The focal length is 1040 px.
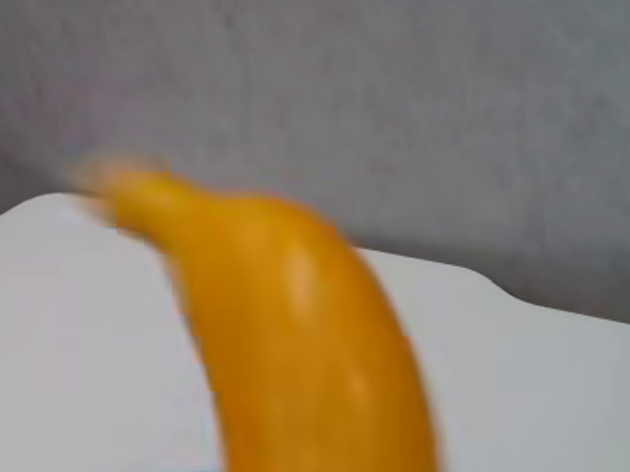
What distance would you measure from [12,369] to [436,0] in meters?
0.339

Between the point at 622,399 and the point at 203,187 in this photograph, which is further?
the point at 203,187

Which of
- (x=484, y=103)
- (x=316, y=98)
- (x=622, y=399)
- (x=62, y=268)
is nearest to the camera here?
(x=622, y=399)

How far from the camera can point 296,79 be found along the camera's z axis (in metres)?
0.677

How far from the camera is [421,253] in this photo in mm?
691

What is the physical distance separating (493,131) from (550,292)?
11.0 centimetres

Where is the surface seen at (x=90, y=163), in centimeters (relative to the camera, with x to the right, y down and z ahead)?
(-18.3, -5.9, 84.5)

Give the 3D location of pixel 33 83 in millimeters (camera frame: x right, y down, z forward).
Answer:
(-224, -122, 828)

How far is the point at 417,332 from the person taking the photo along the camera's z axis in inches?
24.08

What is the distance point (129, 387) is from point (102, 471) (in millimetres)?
74

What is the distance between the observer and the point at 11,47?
2.686 ft

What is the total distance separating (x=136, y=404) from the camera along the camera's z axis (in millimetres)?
592

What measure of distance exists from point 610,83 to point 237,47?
0.252 meters

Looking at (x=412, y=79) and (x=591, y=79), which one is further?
(x=412, y=79)

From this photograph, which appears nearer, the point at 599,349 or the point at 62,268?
the point at 599,349

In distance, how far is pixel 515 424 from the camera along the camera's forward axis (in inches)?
20.70

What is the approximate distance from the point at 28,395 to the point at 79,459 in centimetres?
8.0

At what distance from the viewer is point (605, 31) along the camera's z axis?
54.2cm

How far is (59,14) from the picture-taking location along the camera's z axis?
30.25 inches

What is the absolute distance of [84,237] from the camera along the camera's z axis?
797 mm

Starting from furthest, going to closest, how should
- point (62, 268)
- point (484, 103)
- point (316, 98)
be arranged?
point (62, 268)
point (316, 98)
point (484, 103)

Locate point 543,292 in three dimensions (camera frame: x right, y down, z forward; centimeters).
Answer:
(14.1, 3.5, 64.7)

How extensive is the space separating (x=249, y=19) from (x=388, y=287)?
0.194 metres
